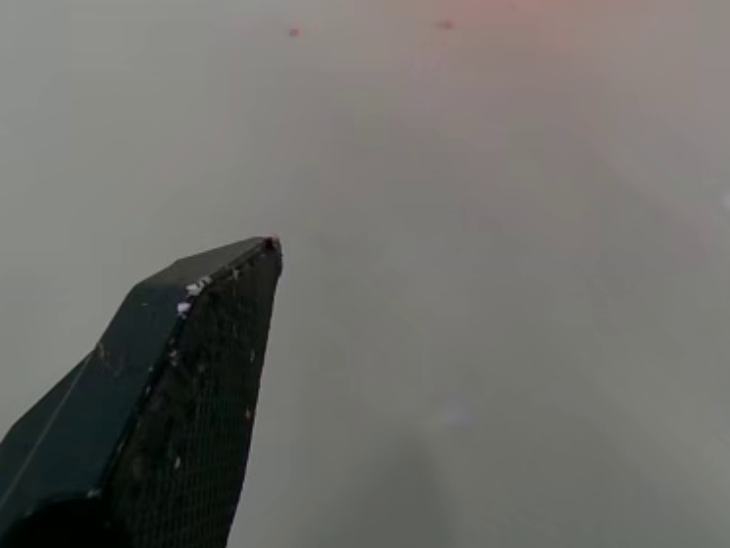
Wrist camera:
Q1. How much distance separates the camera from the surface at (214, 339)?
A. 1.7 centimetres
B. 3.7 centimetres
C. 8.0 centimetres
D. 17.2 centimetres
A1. C.

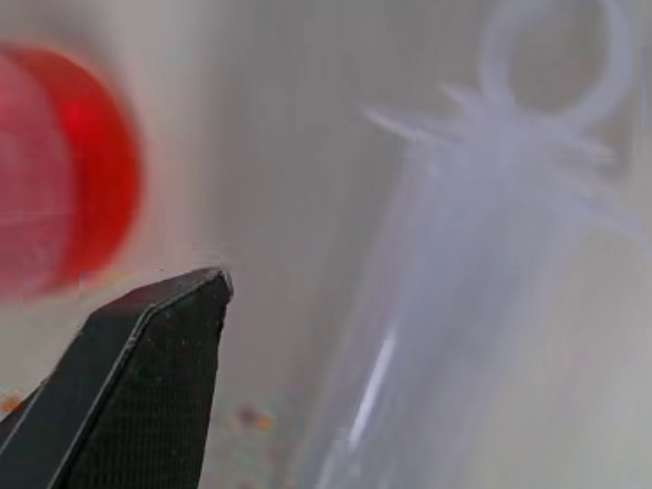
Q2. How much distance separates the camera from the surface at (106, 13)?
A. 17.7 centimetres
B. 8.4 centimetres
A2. A.

